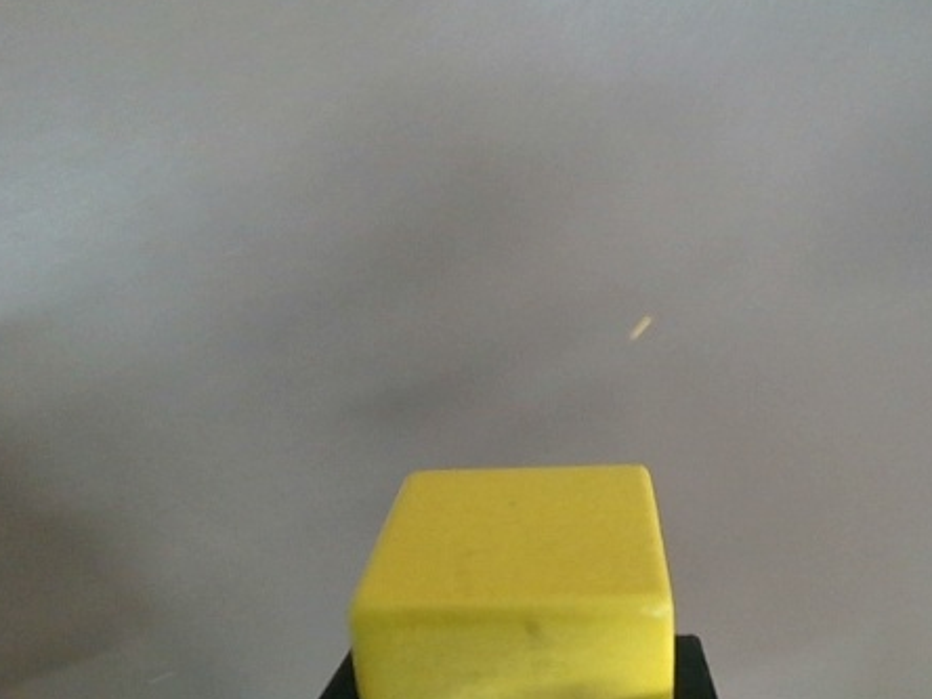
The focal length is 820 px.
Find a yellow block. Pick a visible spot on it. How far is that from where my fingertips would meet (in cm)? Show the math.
Where the fingertips would meet: at (527, 674), depth ≈ 16.4 cm
Yellow block: at (513, 660), depth ≈ 12.0 cm
Ahead = object depth - fingertip depth = 12.0 - 16.4 = -4.4 cm
Right of the fingertips ≈ 0.1 cm
Down from the fingertips ≈ -1.8 cm
Total distance = √(ahead² + right² + down²) = √((-4.4)² + 0.1² + (-1.8)²) = 4.8 cm
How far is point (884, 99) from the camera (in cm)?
30.3
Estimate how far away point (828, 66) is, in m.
0.298
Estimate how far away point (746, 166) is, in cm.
31.3
